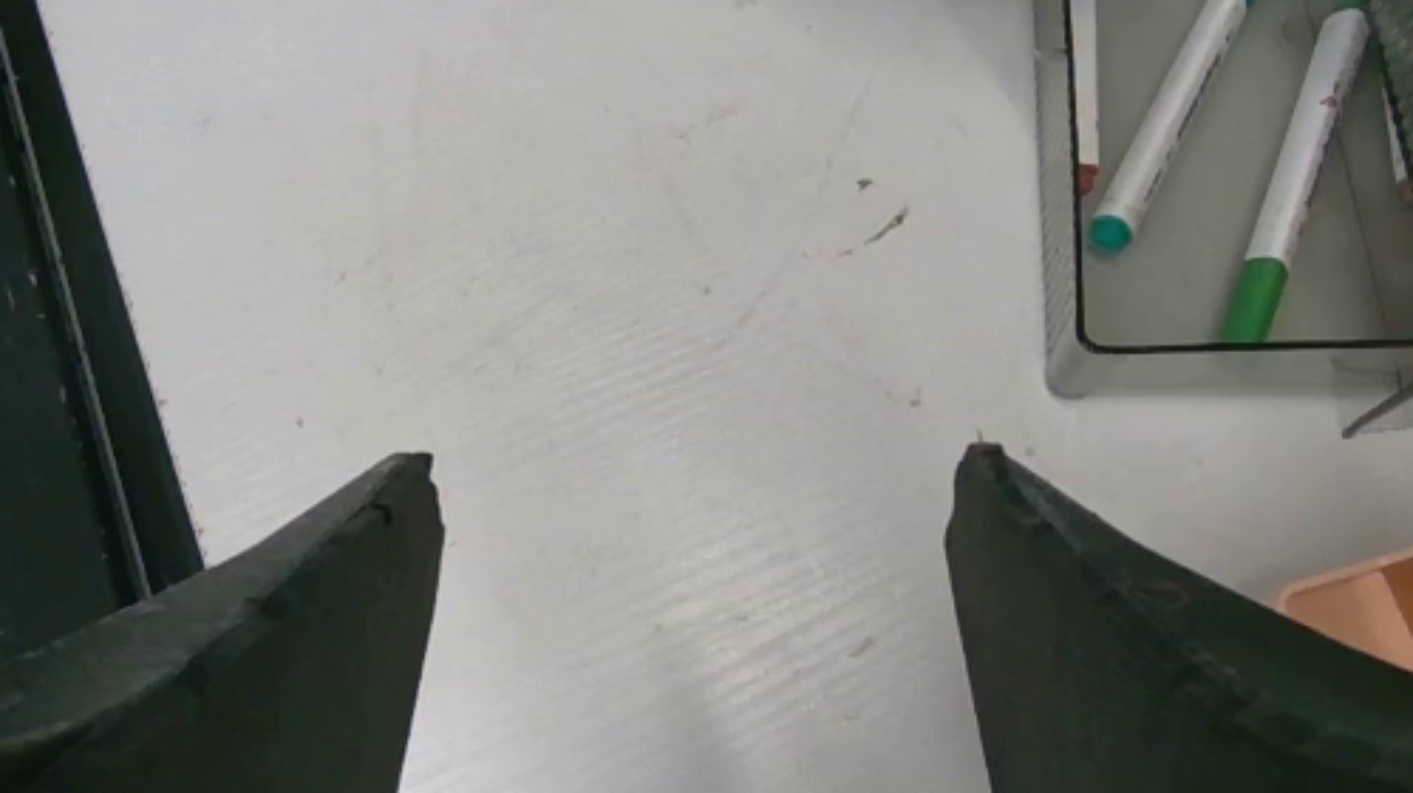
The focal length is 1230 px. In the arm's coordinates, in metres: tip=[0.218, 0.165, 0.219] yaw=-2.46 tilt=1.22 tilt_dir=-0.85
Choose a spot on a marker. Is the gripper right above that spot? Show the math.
Marker: pixel (1173, 111)
Where the gripper would land: (778, 645)
Offset right in the image ≈ 0.126 m
Offset up in the image ≈ 0.158 m
Image right, in the arm's axes = (cos(yaw), sin(yaw)) = (cos(-2.46), sin(-2.46)) = (-0.777, -0.630)
Image up, in the arm's axes = (-sin(yaw), cos(yaw)) = (0.630, -0.777)
Move = offset right * image right + offset up * image up = 0.126 * (-0.777, -0.630) + 0.158 * (0.630, -0.777) = (0.002, -0.202) m
Target = tip + move = (0.218, 0.165) + (0.002, -0.202) = (0.220, -0.037) m
Length of the move = sqrt(0.002^2 + (-0.202)^2) = 0.202 m
Lined up (within 0.02 m)? 0.202 >= 0.02, so no
